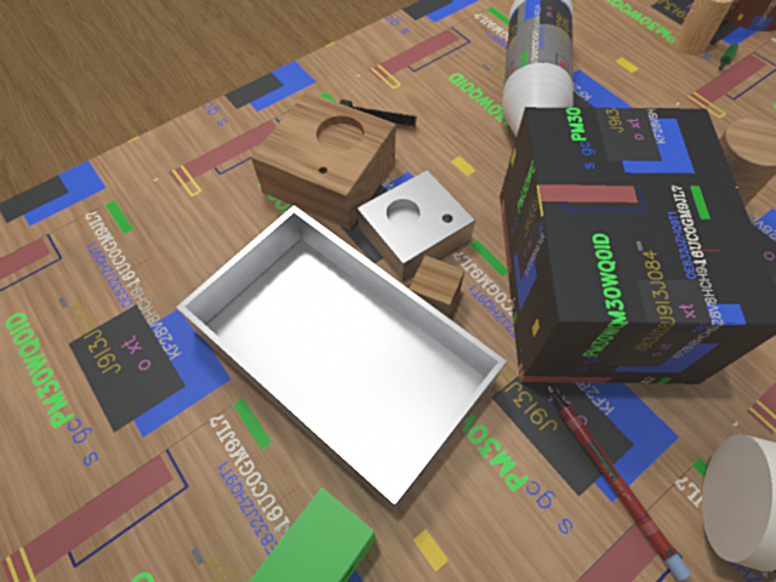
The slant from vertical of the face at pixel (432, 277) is 90°.
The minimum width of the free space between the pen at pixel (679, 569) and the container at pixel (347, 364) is 0.032 m.
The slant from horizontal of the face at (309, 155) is 0°.
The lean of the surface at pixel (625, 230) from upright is 90°.
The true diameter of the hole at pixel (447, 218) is 0.008 m.
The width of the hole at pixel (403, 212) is 0.024 m.
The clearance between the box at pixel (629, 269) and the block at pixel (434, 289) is 0.035 m.
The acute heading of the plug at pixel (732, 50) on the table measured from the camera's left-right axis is 54°.
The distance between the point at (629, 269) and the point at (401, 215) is 0.166 m.
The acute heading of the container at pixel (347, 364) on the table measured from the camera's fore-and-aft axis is 49°.
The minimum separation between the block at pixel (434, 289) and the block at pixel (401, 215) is 0.005 m.
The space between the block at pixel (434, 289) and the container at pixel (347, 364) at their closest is 0.003 m.
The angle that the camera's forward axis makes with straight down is 29°.
